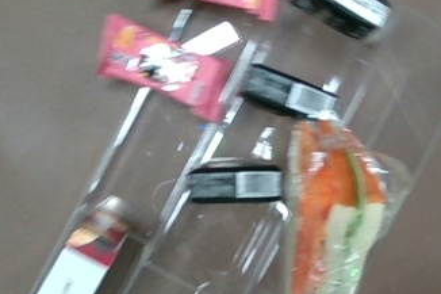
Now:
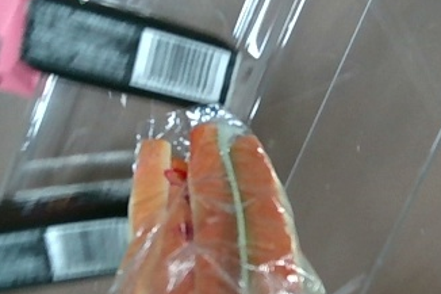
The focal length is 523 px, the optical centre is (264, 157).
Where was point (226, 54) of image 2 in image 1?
[333, 98]
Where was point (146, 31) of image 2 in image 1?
[298, 84]
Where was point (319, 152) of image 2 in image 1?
hidden
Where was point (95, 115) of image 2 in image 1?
[232, 139]
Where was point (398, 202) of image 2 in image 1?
[413, 215]
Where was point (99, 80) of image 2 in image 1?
[270, 104]
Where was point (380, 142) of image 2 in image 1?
[403, 174]
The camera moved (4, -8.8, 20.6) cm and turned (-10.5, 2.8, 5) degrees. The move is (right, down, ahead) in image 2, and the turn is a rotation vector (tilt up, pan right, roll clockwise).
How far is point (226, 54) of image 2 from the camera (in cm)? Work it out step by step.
In image 1: (333, 98)
Lens distortion: small
Corrected for the turn = (333, 98) rotated by (10.5, -2.8, -5) degrees = (299, -7)
Parallax in x = 299 - 226 = 73 px
Pixels from centre = 299 - 264 = 35 px
Depth = (focal length · move right - pixels from centre · move ahead) / parallax = (523 · 4 - 35 · 20.6) / 73 = (2092 - 721) / 73 = 1371 / 73 = 18.8 cm
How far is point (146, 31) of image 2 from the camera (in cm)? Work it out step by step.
In image 1: (298, 84)
Lens distortion: small
Corrected for the turn = (298, 84) rotated by (10.5, -2.8, -5) degrees = (262, -19)
Parallax in x = 262 - 146 = 116 px
Pixels from centre = 262 - 264 = -2 px
Depth = (focal length · move right - pixels from centre · move ahead) / parallax = (523 · 4 - (-2) · 20.6) / 116 = (2092 - (-41.2)) / 116 = 2133.2 / 116 = 18.4 cm
